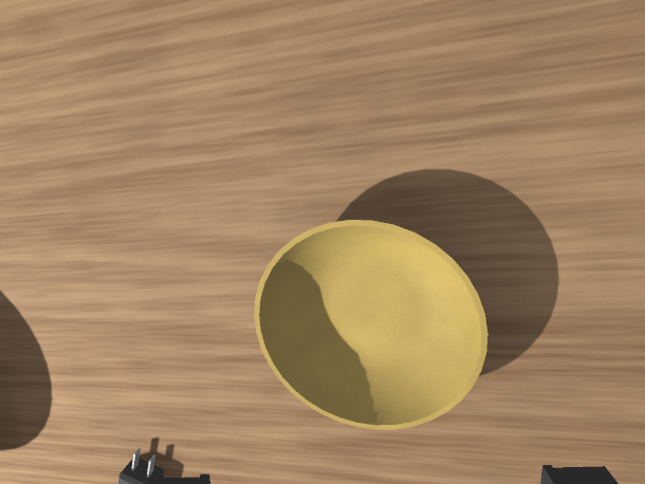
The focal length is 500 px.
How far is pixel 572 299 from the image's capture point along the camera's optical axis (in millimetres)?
256

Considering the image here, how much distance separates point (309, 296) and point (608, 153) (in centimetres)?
16.9

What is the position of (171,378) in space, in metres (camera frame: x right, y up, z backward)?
(-0.105, -0.095, -0.348)

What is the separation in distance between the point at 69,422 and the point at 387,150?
0.33 metres

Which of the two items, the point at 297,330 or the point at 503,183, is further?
the point at 297,330

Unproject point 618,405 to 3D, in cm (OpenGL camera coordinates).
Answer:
(16.0, -8.9, -26.9)

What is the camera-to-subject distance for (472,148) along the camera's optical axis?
0.802ft

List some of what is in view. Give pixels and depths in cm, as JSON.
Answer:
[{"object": "charger", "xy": [137, 473], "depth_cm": 37.0}, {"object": "bowl", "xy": [370, 324], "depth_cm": 28.8}]

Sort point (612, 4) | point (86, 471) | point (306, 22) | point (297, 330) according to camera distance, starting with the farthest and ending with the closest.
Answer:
point (86, 471) > point (297, 330) > point (306, 22) > point (612, 4)

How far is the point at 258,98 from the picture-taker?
0.26 metres

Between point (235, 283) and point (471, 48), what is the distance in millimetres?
186

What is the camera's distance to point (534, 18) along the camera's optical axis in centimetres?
21.9

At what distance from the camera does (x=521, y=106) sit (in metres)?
0.23

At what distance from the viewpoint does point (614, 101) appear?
22.2cm

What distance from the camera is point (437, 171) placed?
0.829 feet

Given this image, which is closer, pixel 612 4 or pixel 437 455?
pixel 612 4

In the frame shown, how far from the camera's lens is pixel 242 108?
268 millimetres

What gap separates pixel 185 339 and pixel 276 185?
0.13 meters
